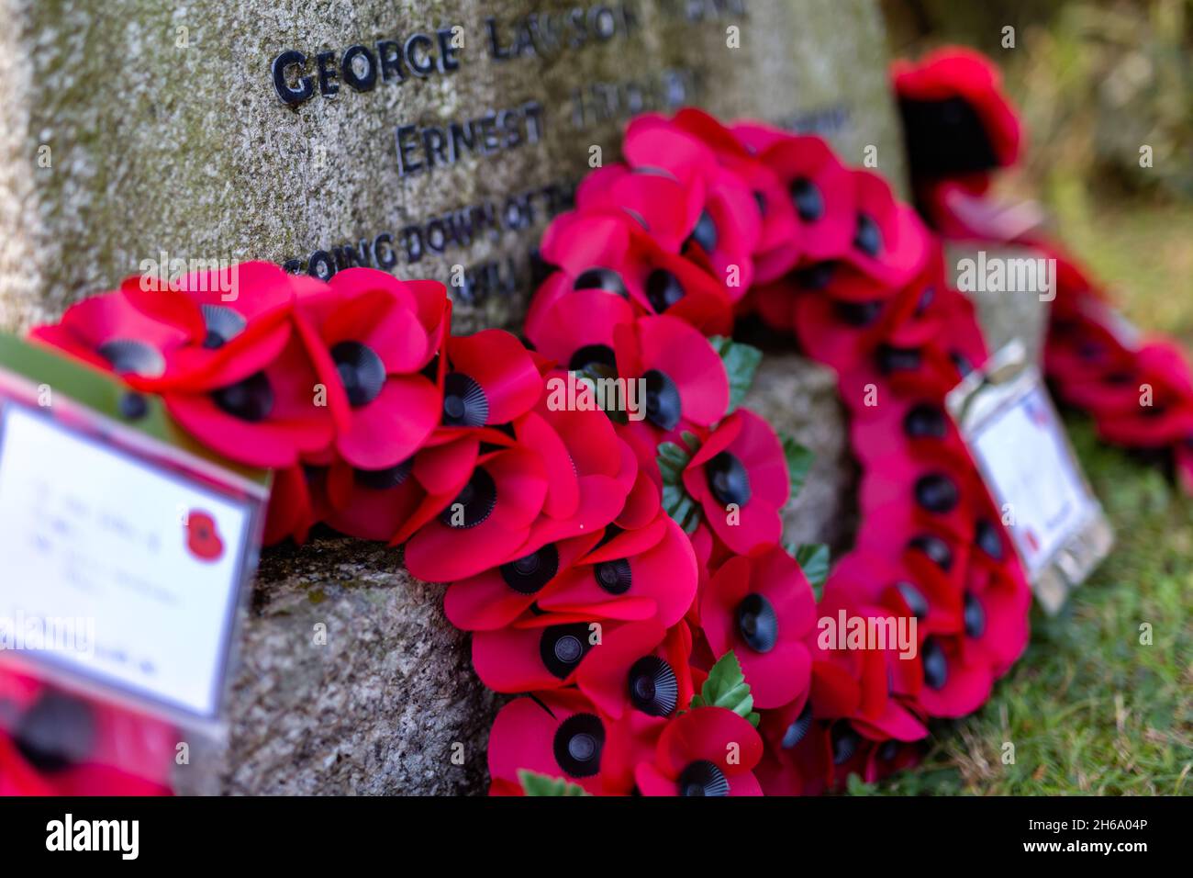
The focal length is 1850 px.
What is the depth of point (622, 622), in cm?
65.8
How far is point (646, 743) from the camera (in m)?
0.644
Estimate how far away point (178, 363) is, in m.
0.590
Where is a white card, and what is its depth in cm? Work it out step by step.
Location: (1032, 476)
Endpoints: (1013, 404), (1051, 557)
Span in pixels = sqrt((1051 - 1013)^2 + (557 - 404)^2) = 158 px
True span ≈ 7.5 cm
Depth = focal length * true span / span in pixels = 1850 * 7.5 / 158 = 87.8 cm
